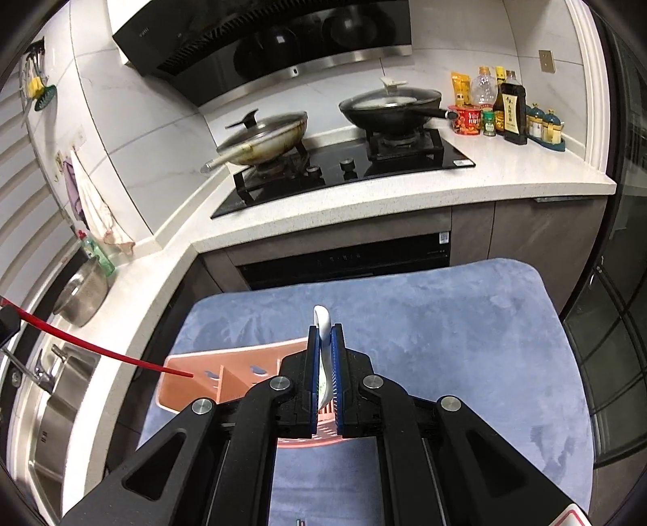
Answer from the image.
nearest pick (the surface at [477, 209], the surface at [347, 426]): the surface at [347, 426]
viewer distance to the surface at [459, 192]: 469 mm
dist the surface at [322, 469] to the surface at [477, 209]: 595 mm
